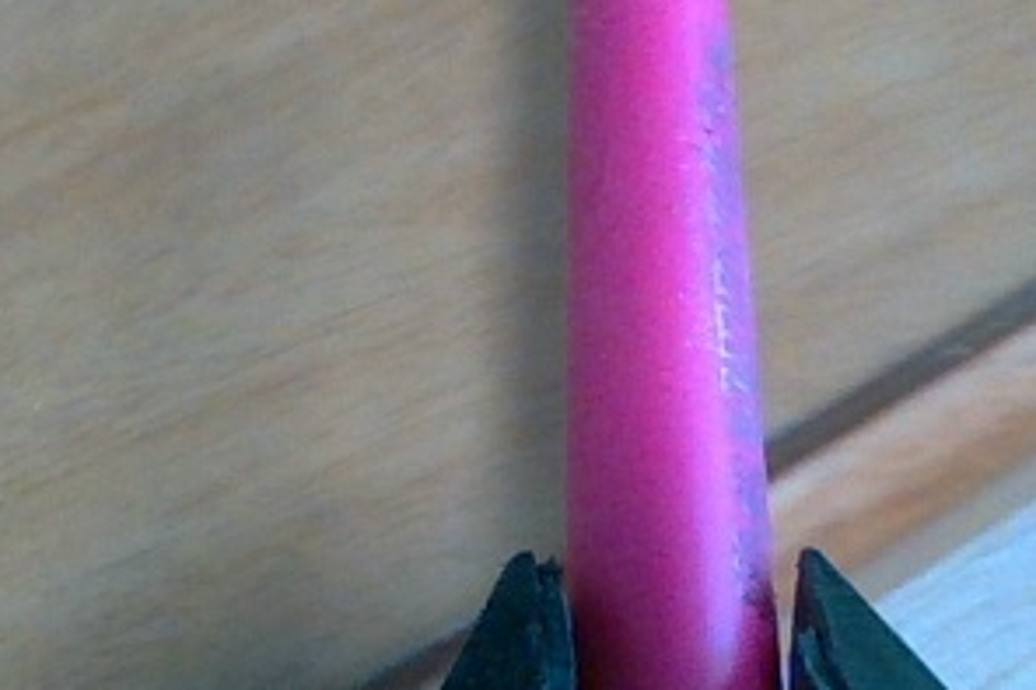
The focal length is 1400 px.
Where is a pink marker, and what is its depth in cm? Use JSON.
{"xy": [670, 551], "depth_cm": 9.8}
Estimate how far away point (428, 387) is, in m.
0.16
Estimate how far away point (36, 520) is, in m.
0.15
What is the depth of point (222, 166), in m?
0.18
